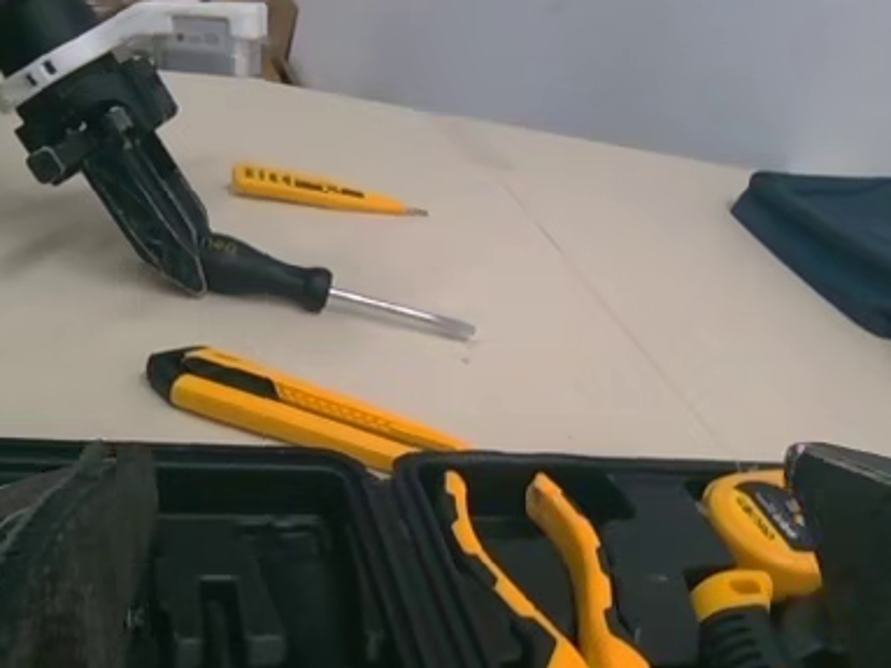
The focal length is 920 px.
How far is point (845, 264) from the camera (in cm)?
63.7
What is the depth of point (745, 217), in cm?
73.3
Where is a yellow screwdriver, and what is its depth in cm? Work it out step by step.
Location: (257, 180)
Edges: (232, 178), (403, 203)
Size in pixels = sqrt((403 - 232)^2 + (203 - 178)^2) = 173 px
Real size ≈ 10.6 cm
Depth = focal length * real size / size in pixels = 920 * 10.6 / 173 = 56.4 cm
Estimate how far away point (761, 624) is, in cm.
28.0
